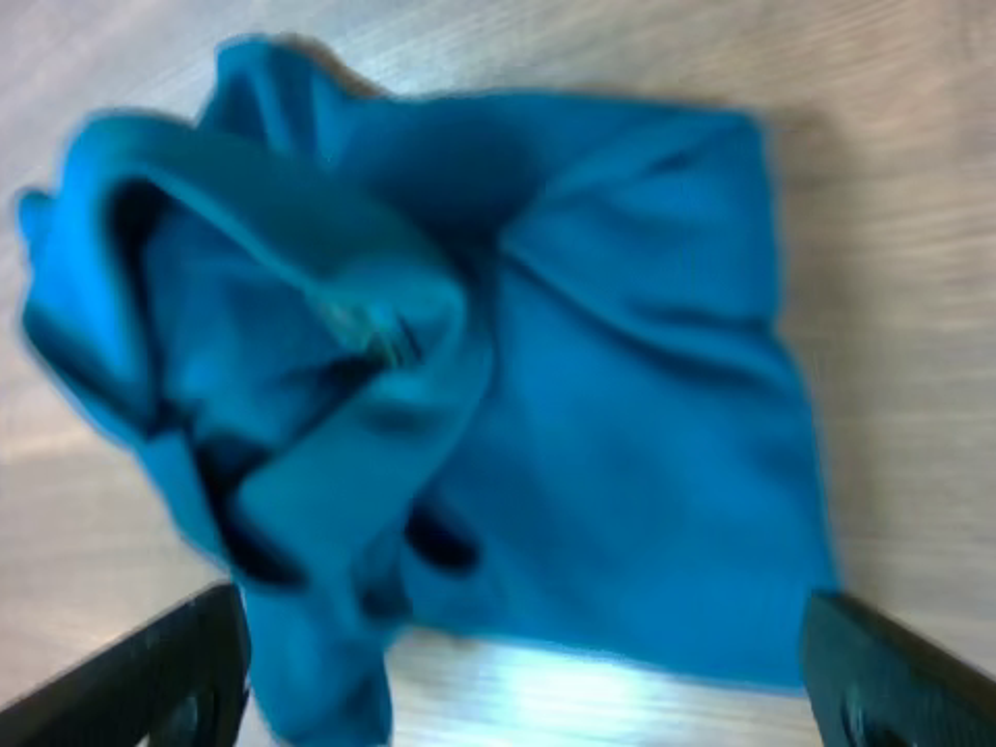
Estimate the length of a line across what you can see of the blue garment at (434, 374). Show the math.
True size ≈ 21.0 cm
Edges: (93, 421), (768, 329)
Size in pixels = √((768 - 93)² + (421 - 329)²) = 681 px
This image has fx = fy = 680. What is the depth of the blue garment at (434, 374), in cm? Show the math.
Distance from the camera = focal length × true size / size in pixels = 680 × 21.0 / 681 = 21.0 cm
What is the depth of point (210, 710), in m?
0.08
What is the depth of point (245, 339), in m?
0.20
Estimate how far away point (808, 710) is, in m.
0.24
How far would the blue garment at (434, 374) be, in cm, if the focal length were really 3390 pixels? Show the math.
Distance from the camera = focal length × true size / size in pixels = 3390 × 21.0 / 681 = 104.5 cm
